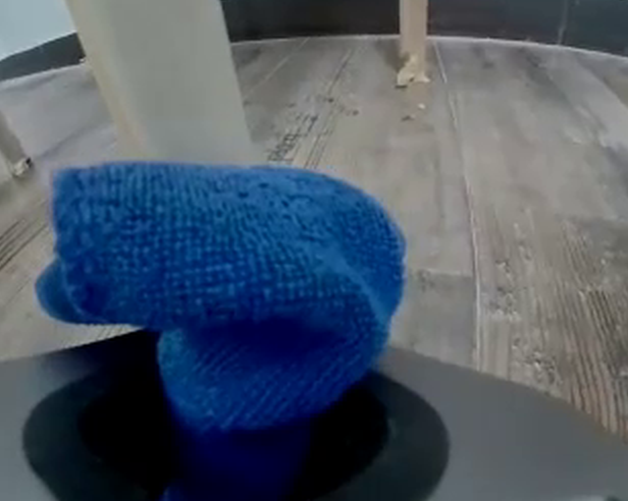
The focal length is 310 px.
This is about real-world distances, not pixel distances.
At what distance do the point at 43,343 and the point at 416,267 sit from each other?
0.194 meters

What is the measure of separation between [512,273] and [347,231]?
119 mm

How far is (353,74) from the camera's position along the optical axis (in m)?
0.316

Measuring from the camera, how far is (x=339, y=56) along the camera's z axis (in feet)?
1.193

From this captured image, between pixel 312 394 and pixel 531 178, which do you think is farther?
pixel 531 178

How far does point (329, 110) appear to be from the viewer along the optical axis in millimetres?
262

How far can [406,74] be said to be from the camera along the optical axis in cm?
28.4

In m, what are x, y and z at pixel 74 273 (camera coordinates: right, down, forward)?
(-0.040, 0.006, 0.044)

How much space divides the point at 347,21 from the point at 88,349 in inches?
21.06

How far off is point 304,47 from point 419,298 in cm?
42.2

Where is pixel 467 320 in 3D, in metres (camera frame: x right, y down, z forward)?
(0.066, 0.032, 0.134)

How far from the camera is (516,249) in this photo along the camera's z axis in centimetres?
15.5

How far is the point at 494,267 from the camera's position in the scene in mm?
150

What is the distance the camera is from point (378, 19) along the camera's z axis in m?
0.401

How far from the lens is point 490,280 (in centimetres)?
14.6

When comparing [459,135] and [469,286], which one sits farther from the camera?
[459,135]

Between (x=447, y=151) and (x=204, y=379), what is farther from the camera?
(x=447, y=151)
